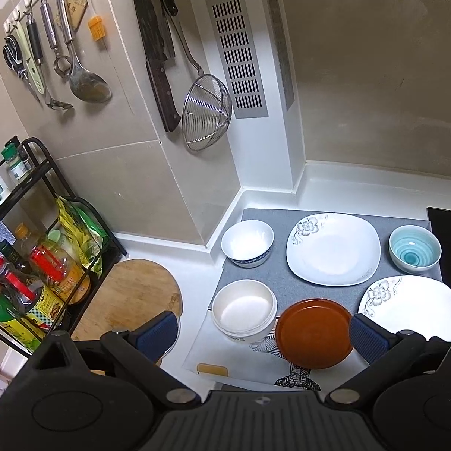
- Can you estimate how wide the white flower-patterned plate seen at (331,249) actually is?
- 0.202 meters
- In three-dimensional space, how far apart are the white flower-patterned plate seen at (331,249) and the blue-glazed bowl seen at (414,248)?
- 0.194 meters
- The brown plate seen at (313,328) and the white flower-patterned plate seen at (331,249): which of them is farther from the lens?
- The white flower-patterned plate
